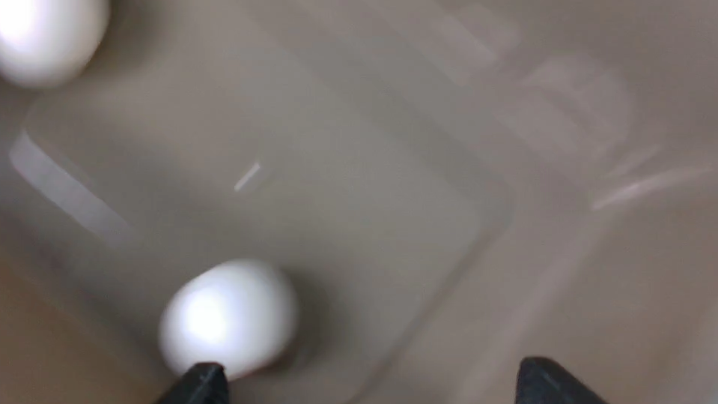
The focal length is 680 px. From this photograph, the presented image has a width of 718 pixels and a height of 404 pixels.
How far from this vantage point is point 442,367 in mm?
254

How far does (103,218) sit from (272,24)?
99 millimetres

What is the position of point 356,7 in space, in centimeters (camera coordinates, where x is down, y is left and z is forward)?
(-7.4, 0.1, 26.4)

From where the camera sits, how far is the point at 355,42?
26.4 centimetres

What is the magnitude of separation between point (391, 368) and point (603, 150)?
0.377 feet

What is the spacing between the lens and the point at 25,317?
22.6 cm

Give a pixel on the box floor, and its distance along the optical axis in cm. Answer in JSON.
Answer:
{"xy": [307, 199], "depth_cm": 26.0}

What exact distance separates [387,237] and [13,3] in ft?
0.50

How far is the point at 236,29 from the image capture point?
0.872ft

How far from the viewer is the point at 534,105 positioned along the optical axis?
0.853 feet

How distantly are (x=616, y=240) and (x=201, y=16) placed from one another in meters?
0.18

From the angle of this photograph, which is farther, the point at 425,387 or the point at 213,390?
the point at 425,387

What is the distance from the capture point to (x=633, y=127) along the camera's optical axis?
0.25m

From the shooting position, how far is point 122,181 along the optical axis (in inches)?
10.30

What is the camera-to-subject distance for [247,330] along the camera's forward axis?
0.715ft

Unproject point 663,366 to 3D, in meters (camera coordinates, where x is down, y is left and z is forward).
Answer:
(0.045, -0.084, 0.187)

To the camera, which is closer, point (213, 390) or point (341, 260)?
point (213, 390)
